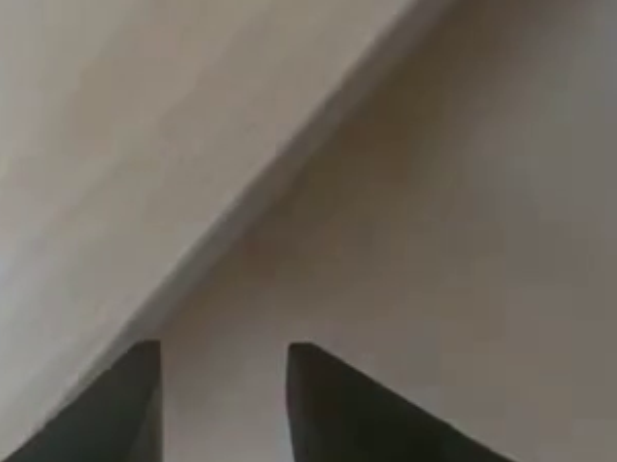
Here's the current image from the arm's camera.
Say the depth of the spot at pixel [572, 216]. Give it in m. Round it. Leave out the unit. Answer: 0.12
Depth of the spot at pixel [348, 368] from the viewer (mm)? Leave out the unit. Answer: 91
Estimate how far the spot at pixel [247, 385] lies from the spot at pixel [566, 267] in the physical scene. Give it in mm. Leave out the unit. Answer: 65
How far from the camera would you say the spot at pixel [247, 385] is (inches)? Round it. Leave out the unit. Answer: 6
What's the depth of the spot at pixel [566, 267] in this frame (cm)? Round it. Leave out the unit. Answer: 12
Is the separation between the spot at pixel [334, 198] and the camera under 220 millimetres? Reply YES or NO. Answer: YES
